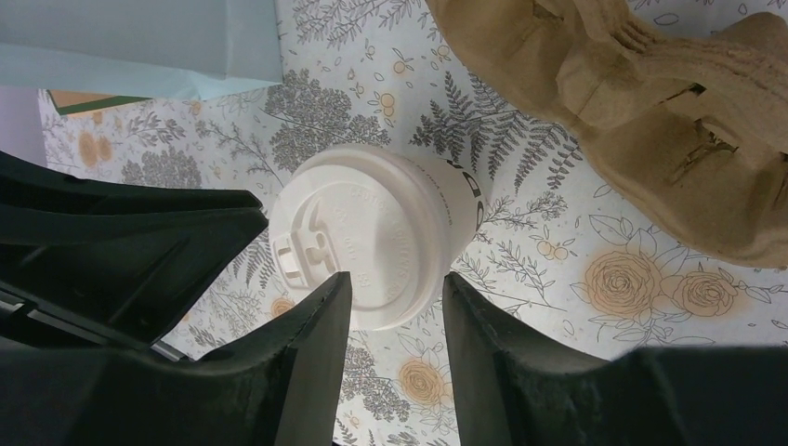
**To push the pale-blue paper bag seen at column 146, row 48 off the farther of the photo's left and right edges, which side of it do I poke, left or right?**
left

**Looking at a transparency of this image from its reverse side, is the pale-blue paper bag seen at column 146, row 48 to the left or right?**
right

